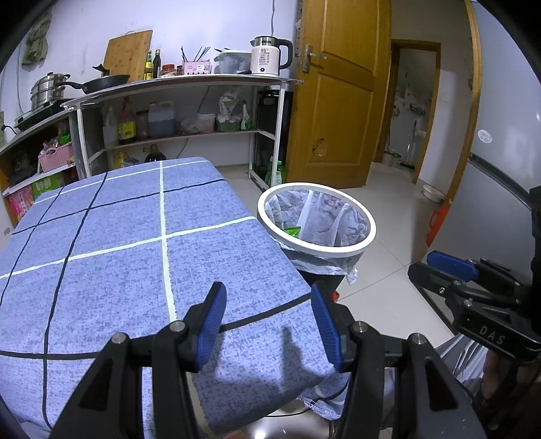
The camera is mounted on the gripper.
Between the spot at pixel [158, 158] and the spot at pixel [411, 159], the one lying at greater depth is the spot at pixel [411, 159].
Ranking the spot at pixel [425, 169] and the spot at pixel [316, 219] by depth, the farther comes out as the spot at pixel [425, 169].
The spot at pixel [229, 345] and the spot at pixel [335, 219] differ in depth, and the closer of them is the spot at pixel [229, 345].
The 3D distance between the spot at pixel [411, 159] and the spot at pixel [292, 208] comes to 368.1 cm.
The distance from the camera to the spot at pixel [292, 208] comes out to 49.5 cm.
